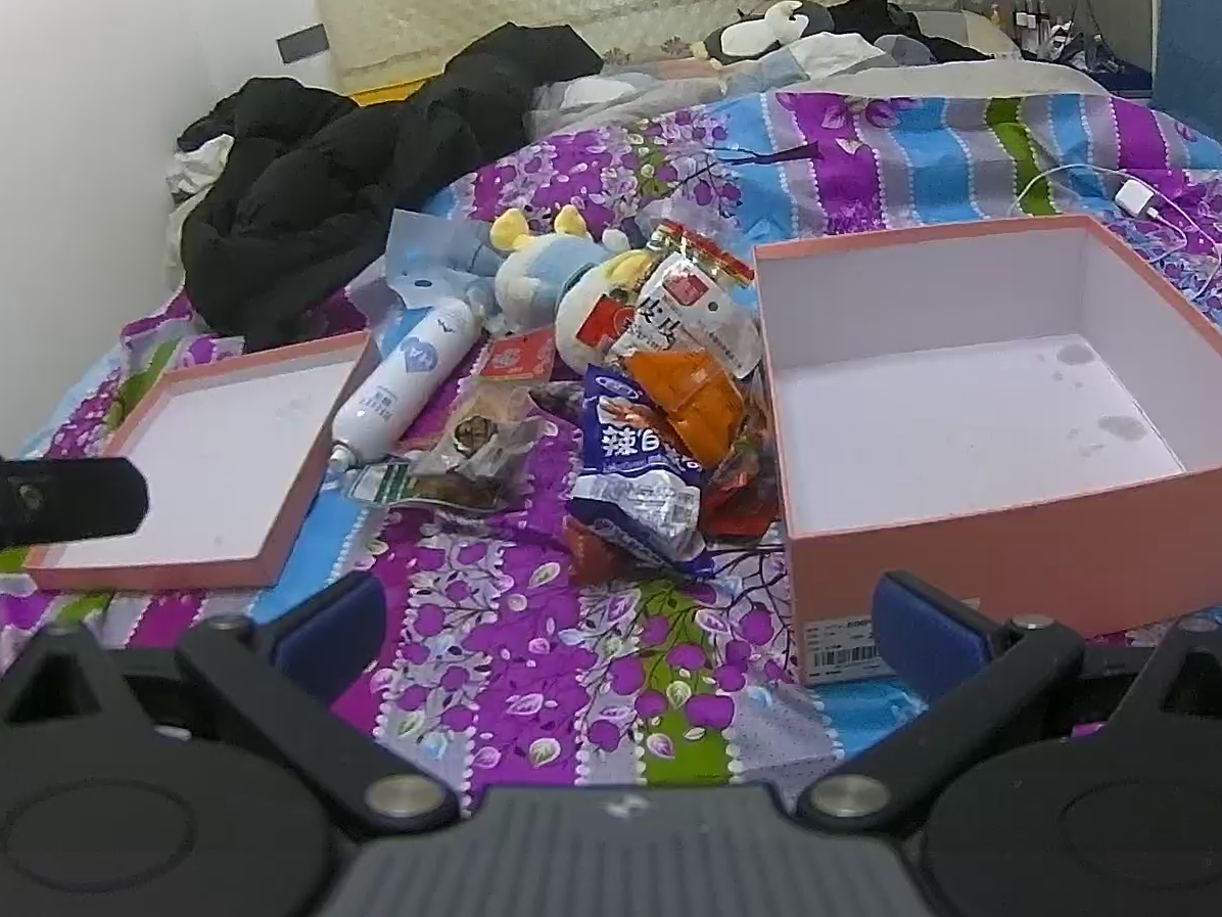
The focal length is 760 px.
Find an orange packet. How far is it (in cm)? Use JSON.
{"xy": [691, 399], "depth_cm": 54.1}
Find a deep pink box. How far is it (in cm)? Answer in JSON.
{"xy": [1028, 419], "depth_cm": 54.6}
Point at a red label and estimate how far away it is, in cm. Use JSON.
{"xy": [685, 282], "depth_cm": 61.7}
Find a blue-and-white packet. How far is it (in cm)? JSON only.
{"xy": [640, 480], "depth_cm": 50.2}
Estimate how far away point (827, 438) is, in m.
0.579
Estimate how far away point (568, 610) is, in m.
0.481
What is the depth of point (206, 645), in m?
0.077
